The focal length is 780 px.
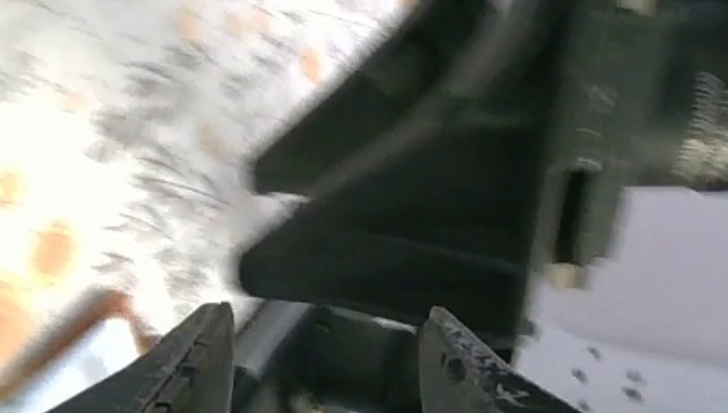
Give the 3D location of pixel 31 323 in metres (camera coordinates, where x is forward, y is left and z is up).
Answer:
(0.315, 0.138, -0.048)

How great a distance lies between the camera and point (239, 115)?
0.447m

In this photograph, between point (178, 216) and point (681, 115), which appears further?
point (178, 216)

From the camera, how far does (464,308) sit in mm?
206

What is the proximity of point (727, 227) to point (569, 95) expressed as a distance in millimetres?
605

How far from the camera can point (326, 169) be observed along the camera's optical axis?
0.258 meters

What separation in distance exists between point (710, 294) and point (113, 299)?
58.6 cm

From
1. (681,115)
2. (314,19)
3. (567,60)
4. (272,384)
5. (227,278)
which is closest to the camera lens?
(567,60)

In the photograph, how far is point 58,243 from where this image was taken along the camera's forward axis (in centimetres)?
32.6

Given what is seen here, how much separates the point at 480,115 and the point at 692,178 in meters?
0.066

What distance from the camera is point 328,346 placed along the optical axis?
1.678 ft

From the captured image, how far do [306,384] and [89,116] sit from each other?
0.253m

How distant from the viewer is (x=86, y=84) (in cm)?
33.4

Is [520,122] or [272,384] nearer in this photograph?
[520,122]

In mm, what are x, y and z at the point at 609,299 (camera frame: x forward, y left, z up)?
(786, -244, -94)

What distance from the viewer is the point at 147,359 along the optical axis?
0.111 metres

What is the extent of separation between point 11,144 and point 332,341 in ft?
0.881

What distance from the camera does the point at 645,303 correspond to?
772mm

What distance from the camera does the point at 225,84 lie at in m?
0.432

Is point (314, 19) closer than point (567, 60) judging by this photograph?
No

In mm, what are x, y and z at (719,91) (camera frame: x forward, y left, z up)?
(193, -86, 28)

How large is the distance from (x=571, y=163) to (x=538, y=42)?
3.0 cm

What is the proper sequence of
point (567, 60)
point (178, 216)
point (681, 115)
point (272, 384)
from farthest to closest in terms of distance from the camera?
point (272, 384), point (178, 216), point (681, 115), point (567, 60)
